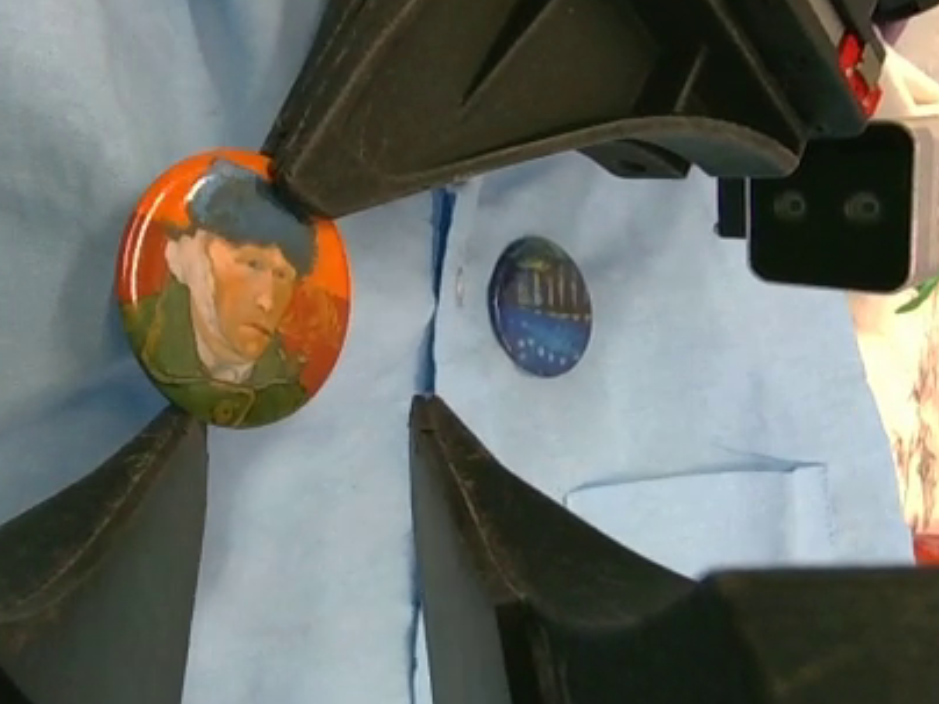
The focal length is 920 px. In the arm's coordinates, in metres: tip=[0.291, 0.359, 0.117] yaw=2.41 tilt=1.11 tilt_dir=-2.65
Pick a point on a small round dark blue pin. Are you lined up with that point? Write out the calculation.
Small round dark blue pin: at (540, 312)
Spot straight below the gripper: (306, 420)
Gap right in the picture ~ 0.132 m
Gap up in the picture ~ 0.033 m
Picture right, in the arm's axes = (cos(yaw), sin(yaw)) = (cos(2.41), sin(2.41)) = (-0.744, 0.668)
Picture up, in the arm's axes = (-sin(yaw), cos(yaw)) = (-0.668, -0.744)
Move = gap right * picture right + gap up * picture up = 0.132 * (-0.744, 0.668) + 0.033 * (-0.668, -0.744) = (-0.120, 0.064) m
Goal = tip + move = (0.291, 0.359) + (-0.120, 0.064) = (0.171, 0.423) m
Length of the move = sqrt((-0.120)**2 + 0.064**2) = 0.136 m
Lined up (within 0.02 m)? 0.136 >= 0.02, so no
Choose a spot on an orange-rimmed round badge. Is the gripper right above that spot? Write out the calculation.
Orange-rimmed round badge: at (231, 284)
Spot straight below the gripper: (306, 420)
Gap right in the picture ~ -0.016 m
Gap up in the picture ~ 0.021 m
Picture right, in the arm's axes = (cos(yaw), sin(yaw)) = (cos(2.41), sin(2.41)) = (-0.744, 0.668)
Picture up, in the arm's axes = (-sin(yaw), cos(yaw)) = (-0.668, -0.744)
Move = gap right * picture right + gap up * picture up = -0.016 * (-0.744, 0.668) + 0.021 * (-0.668, -0.744) = (-0.002, -0.026) m
Goal = tip + move = (0.291, 0.359) + (-0.002, -0.026) = (0.289, 0.333) m
Length of the move = sqrt((-0.002)**2 + (-0.026)**2) = 0.026 m
Lined up (within 0.02 m)? 0.026 >= 0.02, so no
